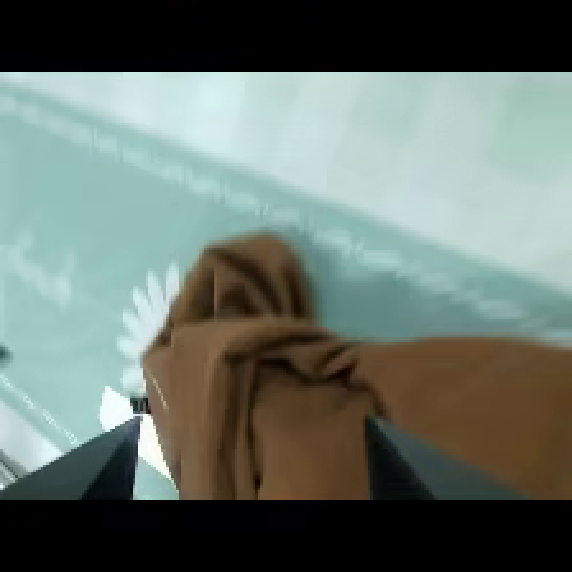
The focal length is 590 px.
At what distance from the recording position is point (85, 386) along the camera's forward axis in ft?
1.674

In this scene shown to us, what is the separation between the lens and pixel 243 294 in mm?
362

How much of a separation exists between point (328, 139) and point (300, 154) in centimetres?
2.1

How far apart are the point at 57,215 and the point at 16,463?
0.252 m

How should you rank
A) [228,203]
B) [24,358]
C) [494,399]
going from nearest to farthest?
[494,399]
[228,203]
[24,358]

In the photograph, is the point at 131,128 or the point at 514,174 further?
the point at 131,128

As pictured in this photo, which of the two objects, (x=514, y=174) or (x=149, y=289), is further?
(x=149, y=289)

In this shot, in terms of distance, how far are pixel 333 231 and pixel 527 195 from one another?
107mm

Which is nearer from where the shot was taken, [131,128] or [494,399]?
[494,399]

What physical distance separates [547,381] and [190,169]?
0.879ft

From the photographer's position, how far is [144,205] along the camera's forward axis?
1.472 ft

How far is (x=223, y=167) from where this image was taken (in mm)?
398

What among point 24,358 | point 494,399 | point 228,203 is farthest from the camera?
point 24,358

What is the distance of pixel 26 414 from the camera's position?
569mm

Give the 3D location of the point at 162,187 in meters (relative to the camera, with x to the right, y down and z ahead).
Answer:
(-0.064, -0.097, 0.436)

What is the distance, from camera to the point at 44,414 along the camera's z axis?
0.551m

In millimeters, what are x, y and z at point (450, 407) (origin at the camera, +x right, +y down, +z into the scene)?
(100, 44, 289)

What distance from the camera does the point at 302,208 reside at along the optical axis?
14.23 inches

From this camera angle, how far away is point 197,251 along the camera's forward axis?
16.48 inches

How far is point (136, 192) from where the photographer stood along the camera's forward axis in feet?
1.487

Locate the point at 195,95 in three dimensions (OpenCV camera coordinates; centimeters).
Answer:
(-3.7, -15.5, 40.7)

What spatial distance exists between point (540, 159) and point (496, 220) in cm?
3.3

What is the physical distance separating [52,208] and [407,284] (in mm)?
339
